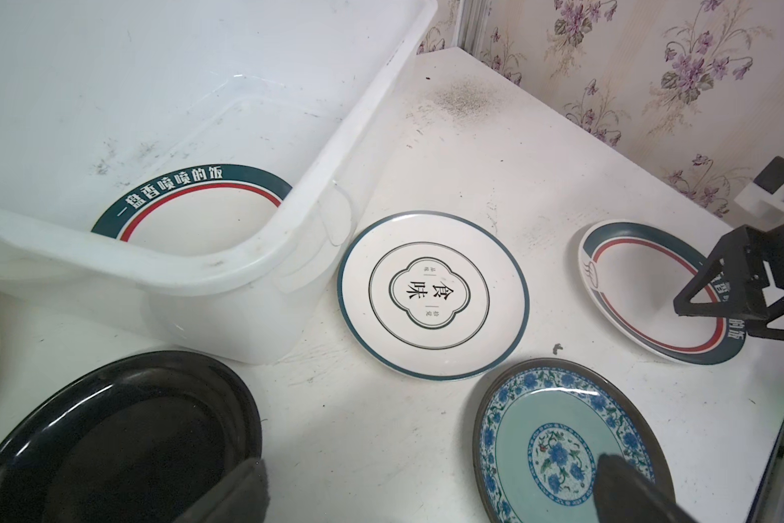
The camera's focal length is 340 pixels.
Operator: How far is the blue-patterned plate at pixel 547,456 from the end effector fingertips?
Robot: 7.9 inches
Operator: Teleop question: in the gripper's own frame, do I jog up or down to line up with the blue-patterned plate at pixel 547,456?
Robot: Down
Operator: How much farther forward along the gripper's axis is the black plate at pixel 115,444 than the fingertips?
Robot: 3.7 inches
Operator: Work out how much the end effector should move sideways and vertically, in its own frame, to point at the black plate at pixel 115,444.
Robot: Left: 8.1 inches / down: 3.9 inches
